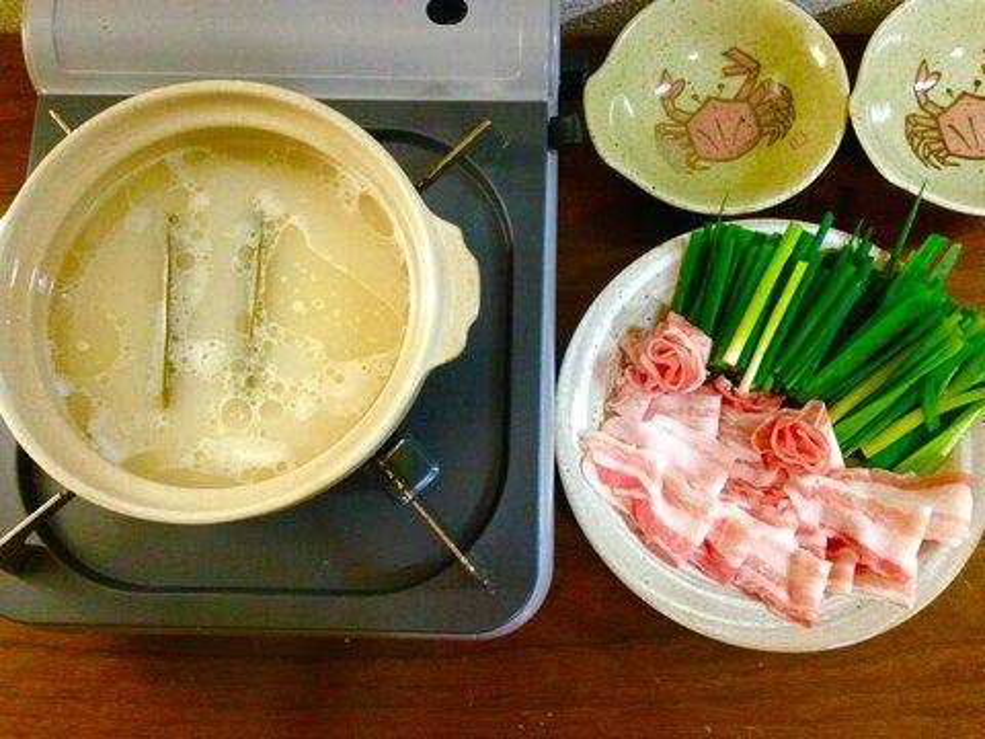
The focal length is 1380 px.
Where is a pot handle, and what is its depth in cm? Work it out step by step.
Location: (454, 292)
Edge pixels: (450, 360), (456, 226)
Size in the image = sqrt((456 - 450)^2 + (360 - 226)^2) = 134 px
Physical size ≈ 6.8 cm
Depth = focal length * physical size / size in the image = 1380 * 6.8 / 134 = 70.0 cm
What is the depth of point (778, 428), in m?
0.86
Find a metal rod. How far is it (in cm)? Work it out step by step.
Location: (450, 545)
Edge pixels: (411, 501), (489, 586)
Size in the image = sqrt((489 - 411)^2 + (586 - 501)^2) = 115 px
Physical size ≈ 6.1 cm
Depth = focal length * physical size / size in the image = 1380 * 6.1 / 115 = 73.2 cm
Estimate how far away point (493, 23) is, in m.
0.80
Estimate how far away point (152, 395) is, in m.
0.72
